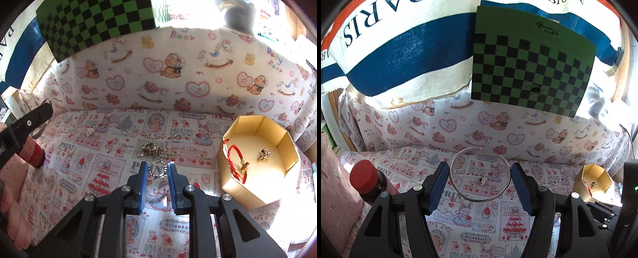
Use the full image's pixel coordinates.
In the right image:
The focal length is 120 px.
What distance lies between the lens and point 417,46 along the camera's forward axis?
9.7cm

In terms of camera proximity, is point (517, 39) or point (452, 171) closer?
point (517, 39)

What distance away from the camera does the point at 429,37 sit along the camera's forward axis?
9.5 cm

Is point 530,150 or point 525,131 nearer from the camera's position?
point 525,131

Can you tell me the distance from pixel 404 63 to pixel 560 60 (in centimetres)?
19.1

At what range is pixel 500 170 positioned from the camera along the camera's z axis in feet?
0.783

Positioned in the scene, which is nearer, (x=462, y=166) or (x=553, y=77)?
(x=553, y=77)

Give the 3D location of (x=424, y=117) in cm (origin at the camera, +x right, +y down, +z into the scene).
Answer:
(-10.7, -3.0, 22.3)

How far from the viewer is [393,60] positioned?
3.84 inches

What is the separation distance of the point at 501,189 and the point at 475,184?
0.049 meters

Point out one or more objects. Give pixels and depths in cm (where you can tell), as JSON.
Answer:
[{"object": "cloth", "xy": [475, 222], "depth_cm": 15.1}, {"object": "bangle", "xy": [479, 176]}]

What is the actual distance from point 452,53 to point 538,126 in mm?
183

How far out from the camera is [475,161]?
0.250 meters

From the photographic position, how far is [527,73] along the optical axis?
130 millimetres

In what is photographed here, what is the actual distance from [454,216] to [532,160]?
0.675 feet

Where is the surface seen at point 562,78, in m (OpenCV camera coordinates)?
(0.113, -0.072, 0.123)

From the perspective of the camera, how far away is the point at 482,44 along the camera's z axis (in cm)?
11.5

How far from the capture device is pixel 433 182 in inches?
3.22
